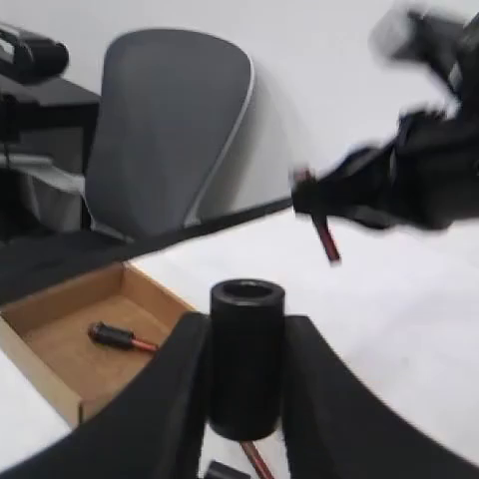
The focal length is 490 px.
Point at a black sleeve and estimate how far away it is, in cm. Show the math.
Location: (246, 371)
Edges: (246, 441), (248, 279)
Size in pixels = sqrt((248 - 246)**2 + (441 - 279)**2) = 162 px
True size ~ 3.5 cm
Depth = focal length * true size / size in pixels = 490 * 3.5 / 162 = 10.6 cm
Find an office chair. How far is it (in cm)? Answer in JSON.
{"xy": [165, 130], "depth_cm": 106.6}
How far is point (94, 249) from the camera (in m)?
1.233
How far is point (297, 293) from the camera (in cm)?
63.5
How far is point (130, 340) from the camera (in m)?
0.500
